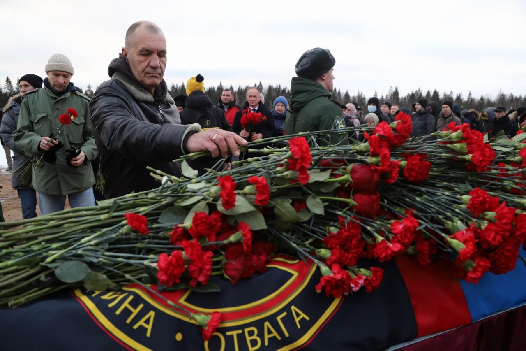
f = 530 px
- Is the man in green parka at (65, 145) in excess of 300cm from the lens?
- yes
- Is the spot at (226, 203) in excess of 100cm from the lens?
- yes
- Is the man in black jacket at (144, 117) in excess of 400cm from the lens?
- no
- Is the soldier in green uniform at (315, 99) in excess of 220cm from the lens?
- yes
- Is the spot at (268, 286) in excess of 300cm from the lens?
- no
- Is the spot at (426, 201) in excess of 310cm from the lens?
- no
